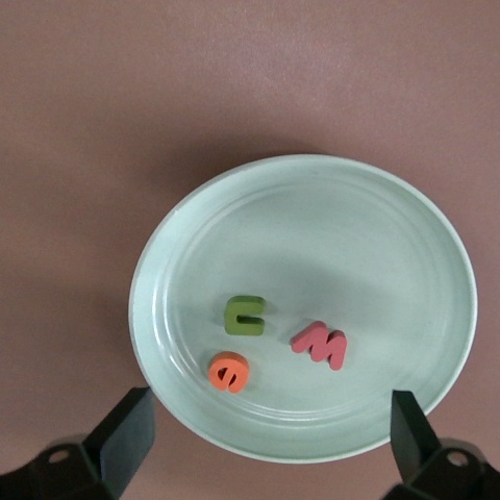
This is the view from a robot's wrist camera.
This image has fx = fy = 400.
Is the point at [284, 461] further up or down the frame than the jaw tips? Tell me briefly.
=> The point at [284, 461] is further down in the frame.
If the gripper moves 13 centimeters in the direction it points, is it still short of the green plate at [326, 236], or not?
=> no
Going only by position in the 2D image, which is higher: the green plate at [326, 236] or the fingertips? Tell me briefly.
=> The green plate at [326, 236] is higher in the 2D image.
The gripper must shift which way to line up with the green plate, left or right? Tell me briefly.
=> Easy: right.
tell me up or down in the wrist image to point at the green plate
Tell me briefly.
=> Up, in the image.
